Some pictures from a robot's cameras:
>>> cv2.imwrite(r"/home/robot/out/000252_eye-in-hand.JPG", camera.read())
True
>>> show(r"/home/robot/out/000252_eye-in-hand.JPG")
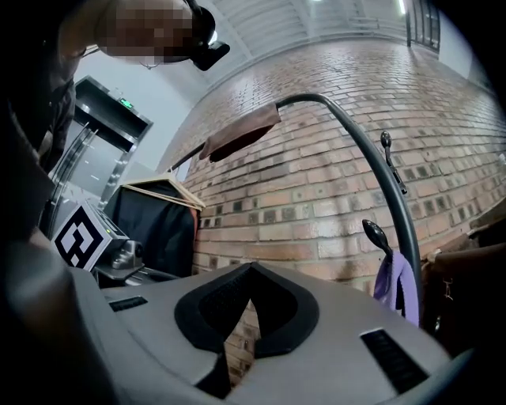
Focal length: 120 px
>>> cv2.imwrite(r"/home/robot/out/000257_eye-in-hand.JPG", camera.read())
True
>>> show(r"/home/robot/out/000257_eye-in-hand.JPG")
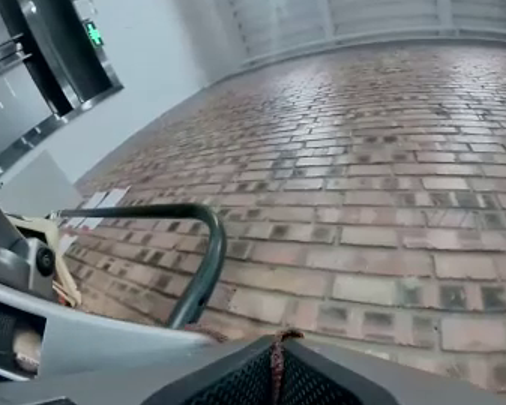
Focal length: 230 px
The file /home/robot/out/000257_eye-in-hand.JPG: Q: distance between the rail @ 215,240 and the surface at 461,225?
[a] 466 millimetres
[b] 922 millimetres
a
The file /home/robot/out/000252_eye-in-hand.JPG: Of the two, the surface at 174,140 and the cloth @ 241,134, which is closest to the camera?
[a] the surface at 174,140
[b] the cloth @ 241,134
b
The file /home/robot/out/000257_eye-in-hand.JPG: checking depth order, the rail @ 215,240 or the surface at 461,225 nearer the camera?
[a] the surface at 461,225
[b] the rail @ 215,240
b
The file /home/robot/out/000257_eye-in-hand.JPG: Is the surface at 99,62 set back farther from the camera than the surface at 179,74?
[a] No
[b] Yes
a
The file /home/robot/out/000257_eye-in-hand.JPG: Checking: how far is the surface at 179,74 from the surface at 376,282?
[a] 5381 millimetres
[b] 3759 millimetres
b
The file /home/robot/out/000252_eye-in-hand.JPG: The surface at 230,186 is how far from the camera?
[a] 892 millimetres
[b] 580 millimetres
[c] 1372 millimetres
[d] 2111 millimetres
b
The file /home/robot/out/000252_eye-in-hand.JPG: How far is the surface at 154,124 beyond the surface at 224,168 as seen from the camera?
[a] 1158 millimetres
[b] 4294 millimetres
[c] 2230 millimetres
a
